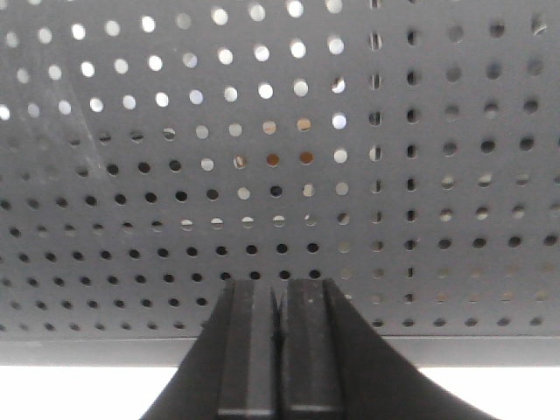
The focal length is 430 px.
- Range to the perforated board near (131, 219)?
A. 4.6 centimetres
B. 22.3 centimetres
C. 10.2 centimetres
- B
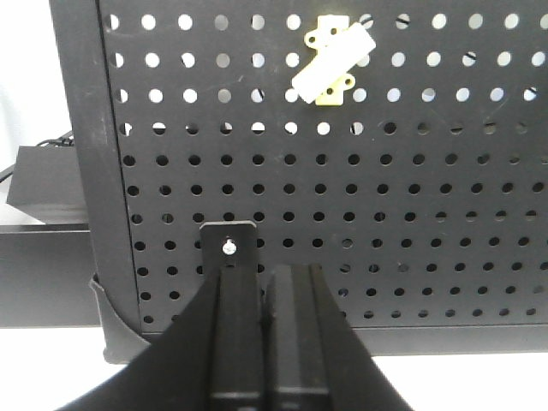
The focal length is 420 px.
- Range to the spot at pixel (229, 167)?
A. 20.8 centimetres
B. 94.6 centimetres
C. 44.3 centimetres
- A
